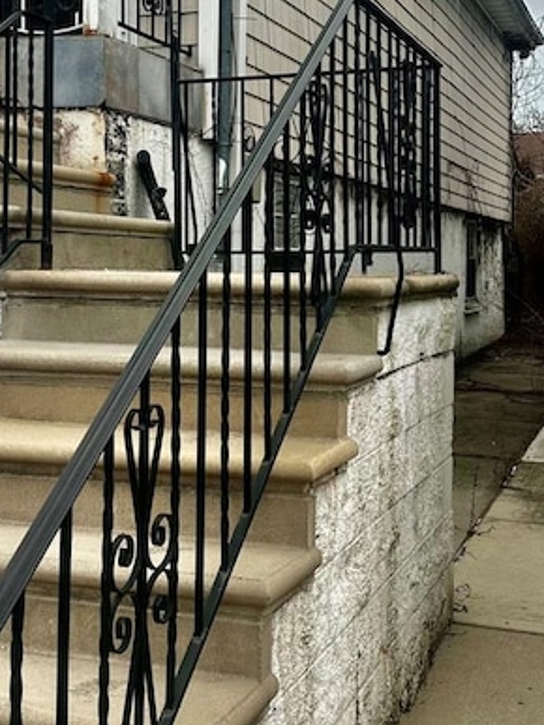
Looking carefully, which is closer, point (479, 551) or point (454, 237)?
point (479, 551)

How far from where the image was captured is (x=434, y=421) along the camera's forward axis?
3501mm

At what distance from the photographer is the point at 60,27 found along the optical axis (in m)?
5.10

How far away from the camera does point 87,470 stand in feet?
4.90

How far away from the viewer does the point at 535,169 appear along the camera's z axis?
16.8 meters

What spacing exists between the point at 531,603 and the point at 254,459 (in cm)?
214

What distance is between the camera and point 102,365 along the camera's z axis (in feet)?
9.11

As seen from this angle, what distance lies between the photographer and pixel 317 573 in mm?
2399

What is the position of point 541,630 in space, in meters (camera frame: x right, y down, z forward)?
(0.99, 0.97, 3.86)

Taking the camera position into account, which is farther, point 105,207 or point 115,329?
point 105,207

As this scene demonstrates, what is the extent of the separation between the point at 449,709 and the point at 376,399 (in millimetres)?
1098

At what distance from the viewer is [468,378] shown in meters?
10.6

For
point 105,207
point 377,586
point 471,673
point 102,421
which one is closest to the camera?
point 102,421

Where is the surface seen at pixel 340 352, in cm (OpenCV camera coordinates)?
(19, -3, 287)

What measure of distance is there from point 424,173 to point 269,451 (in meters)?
1.72

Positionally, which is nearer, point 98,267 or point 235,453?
point 235,453

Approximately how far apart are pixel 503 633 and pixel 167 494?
6.20ft

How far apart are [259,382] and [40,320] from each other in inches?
38.6

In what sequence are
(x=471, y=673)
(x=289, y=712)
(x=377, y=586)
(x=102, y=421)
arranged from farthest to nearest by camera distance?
(x=471, y=673) → (x=377, y=586) → (x=289, y=712) → (x=102, y=421)

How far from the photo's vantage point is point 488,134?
12998 mm

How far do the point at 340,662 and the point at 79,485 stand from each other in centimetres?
130

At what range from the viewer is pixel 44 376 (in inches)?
113

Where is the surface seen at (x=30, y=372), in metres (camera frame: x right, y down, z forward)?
(-0.67, 0.02, 2.90)
